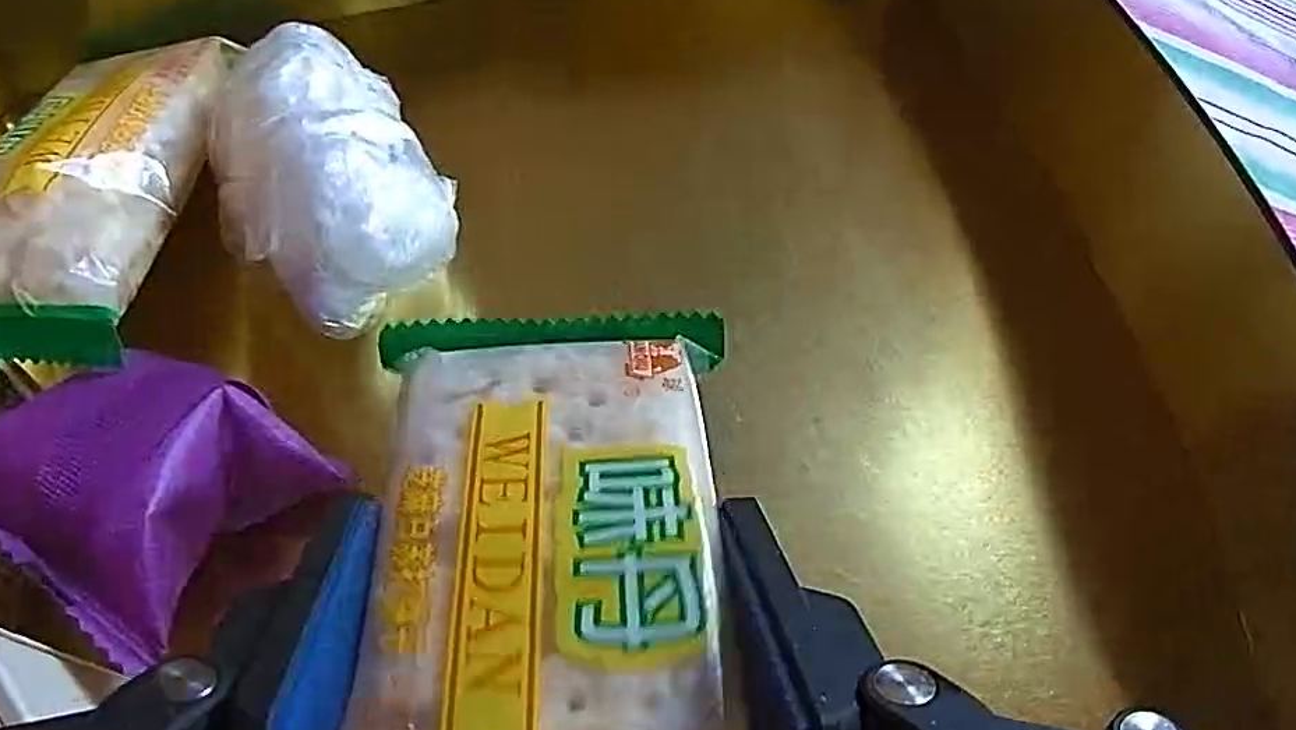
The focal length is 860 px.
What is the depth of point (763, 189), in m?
0.185
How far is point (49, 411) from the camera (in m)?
0.118
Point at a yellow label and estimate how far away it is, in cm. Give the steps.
Location: (501, 507)
Edges: (457, 576), (542, 580)
Size in pixels = √((542 − 457)² + (580 − 576)²) = 85 px
Actual size ≈ 1.1 cm
Distance = focal length × actual size / size in pixels = 860 × 1.1 / 85 = 11.1 cm
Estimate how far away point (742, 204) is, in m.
0.183
